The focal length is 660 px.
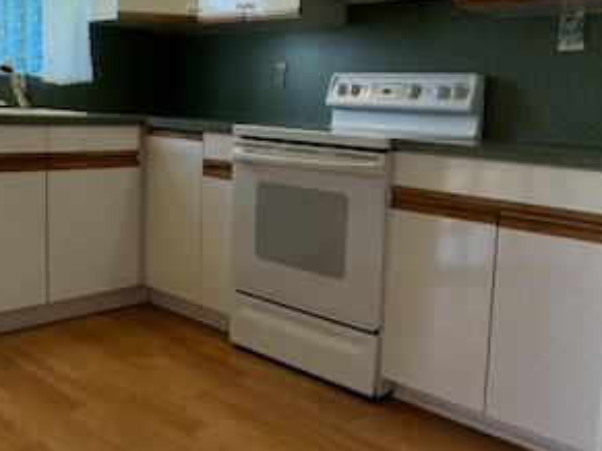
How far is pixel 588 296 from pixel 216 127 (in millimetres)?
1627

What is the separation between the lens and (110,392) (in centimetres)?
229

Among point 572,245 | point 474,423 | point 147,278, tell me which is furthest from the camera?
point 147,278

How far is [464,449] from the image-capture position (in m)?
1.94

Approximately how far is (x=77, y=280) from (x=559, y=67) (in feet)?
7.10

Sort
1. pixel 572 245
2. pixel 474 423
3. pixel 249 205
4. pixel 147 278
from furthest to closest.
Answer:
pixel 147 278
pixel 249 205
pixel 474 423
pixel 572 245

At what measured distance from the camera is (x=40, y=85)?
10.9 ft

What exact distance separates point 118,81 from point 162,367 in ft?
5.74

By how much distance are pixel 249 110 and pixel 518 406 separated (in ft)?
6.78

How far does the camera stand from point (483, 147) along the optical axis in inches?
73.3

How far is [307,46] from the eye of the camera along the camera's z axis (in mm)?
3077

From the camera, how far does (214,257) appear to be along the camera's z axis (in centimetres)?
284

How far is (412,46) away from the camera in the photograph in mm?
2653

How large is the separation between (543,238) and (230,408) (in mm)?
1124

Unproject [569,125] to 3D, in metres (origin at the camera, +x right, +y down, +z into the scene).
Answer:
(0.94, -0.35, 2.21)

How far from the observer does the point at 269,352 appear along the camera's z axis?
2554mm

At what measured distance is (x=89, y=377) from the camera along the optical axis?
94.7 inches

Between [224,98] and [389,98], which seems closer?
[389,98]

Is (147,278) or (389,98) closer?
(389,98)

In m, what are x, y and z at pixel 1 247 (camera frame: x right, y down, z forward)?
(-1.18, 0.08, 2.72)

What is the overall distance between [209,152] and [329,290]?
2.86ft

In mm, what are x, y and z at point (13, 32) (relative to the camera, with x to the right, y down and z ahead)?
(-1335, -911, 3149)

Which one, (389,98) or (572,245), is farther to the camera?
(389,98)
